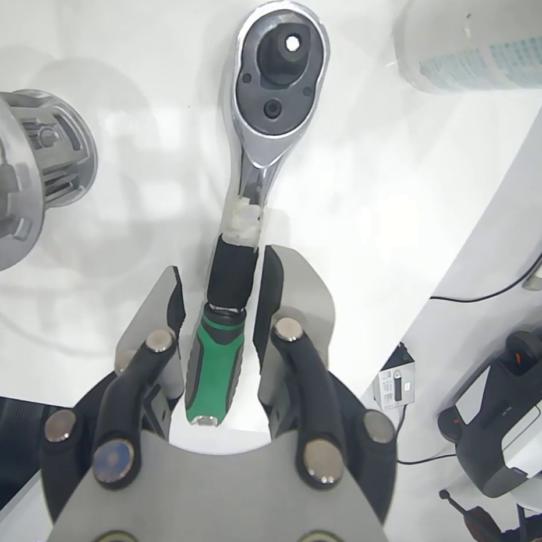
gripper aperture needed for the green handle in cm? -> 2.7cm
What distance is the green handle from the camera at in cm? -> 14.4cm
